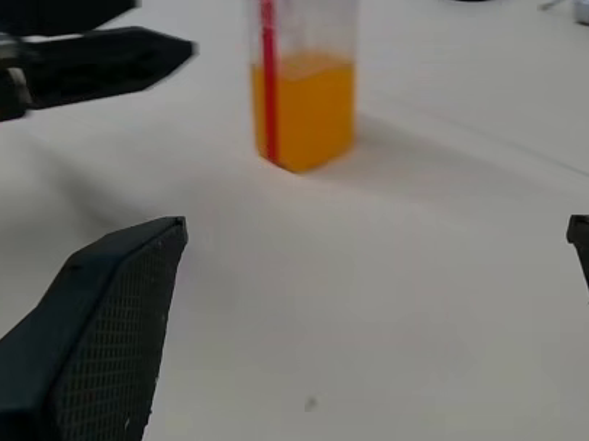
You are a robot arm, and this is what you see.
[request] From this vantage point, how far off is point (83, 198), in mm? Tell me briefly.
[reply] It's roughly 325 millimeters from the lens.
[request] From this vantage point, how far off is the bottle @ (302, 22), in mm? Tell me briefly.
[reply] It's roughly 307 millimeters from the lens.
[request] From this vantage point, how far off is point (41, 344), in mm? Tell me briefly.
[reply] It's roughly 65 millimeters from the lens.
[request] From this vantage point, how far off is point (87, 160), in mm? Tell me briefly.
[reply] It's roughly 361 millimeters from the lens.
